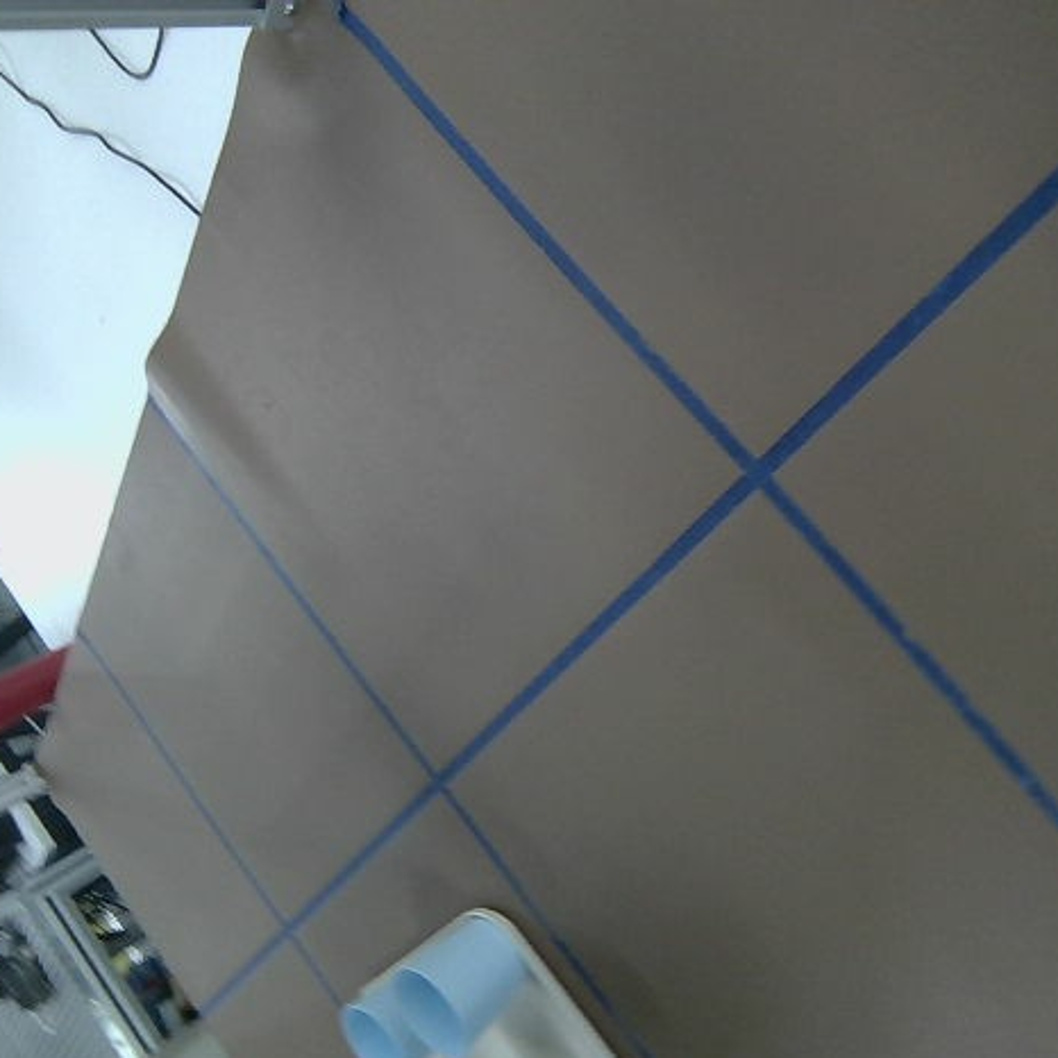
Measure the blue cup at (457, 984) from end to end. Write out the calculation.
Actual size ≈ 9.9 cm
Endpoints: (412, 1030), (507, 935)
Apparent size = √((507 - 412)² + (1030 - 935)²) = 134 px
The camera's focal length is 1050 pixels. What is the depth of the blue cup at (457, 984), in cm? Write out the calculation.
Distance = focal length × actual size / apparent size = 1050 × 9.9 / 134 = 77.6 cm
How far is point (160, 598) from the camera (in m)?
0.995
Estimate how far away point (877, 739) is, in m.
0.520
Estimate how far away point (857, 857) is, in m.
0.556
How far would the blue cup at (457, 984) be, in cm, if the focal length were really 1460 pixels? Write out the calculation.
Distance = focal length × actual size / apparent size = 1460 × 9.9 / 134 = 107.9 cm
